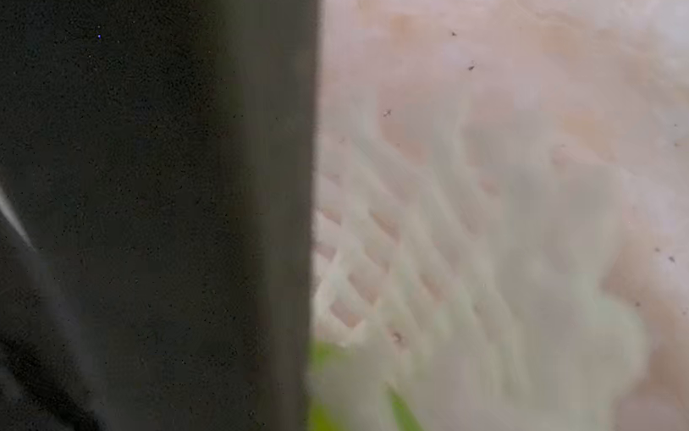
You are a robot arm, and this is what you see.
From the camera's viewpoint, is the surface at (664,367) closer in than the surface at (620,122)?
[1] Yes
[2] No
1
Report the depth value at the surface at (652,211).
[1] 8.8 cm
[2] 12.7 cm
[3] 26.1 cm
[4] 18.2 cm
4
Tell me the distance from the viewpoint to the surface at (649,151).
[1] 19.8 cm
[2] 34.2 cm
1
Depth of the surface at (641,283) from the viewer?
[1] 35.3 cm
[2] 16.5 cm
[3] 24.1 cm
2
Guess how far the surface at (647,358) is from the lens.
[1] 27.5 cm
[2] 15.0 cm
2
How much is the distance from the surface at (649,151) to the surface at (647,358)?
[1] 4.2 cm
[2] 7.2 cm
2
